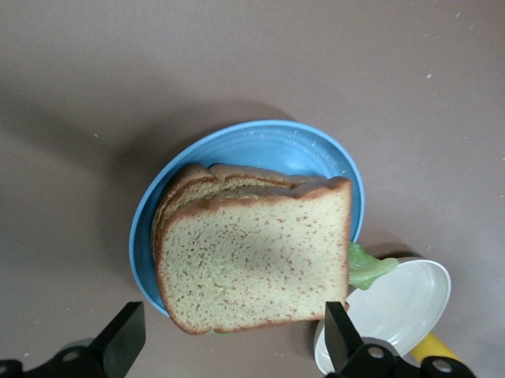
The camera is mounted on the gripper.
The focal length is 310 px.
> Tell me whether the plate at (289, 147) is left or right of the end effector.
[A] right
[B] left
[A]
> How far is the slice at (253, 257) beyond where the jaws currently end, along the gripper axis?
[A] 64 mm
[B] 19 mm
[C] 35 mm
[C]
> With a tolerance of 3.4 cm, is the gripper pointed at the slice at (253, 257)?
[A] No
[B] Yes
[B]
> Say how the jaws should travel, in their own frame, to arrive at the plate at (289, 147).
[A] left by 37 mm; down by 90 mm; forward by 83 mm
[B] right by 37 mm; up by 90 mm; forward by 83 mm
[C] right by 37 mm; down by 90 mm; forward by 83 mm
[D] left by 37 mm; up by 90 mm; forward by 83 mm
[B]
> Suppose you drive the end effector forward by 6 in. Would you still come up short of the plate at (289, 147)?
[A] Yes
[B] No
[B]
